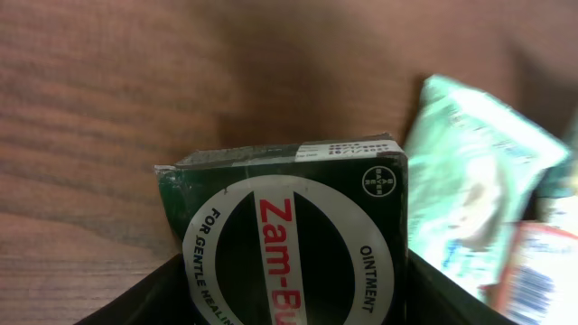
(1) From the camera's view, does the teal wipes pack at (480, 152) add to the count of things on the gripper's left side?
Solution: no
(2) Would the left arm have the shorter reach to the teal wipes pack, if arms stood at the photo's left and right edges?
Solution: no
